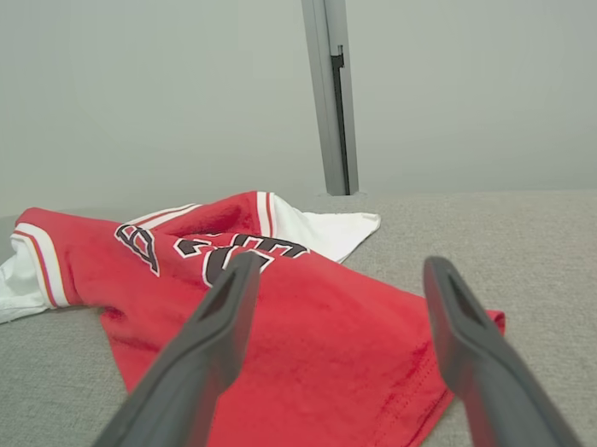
Measured from the camera, is the surface at (471,39) farther than the surface at (411,326)? Write 1 for yes and 0 for no.
1
What's the distance from my viewpoint to the surface at (89,275), in millimetres? No need to be exact. Reply in plain English.
333 mm or so.
Distance from camera: which is greater, the surface at (8,316) or the surface at (589,414)? Reply in plain English.
The surface at (8,316) is the more distant one.
Farther one, the surface at (227,6) or the surface at (330,317)? Reply in plain English.
The surface at (227,6), by depth.
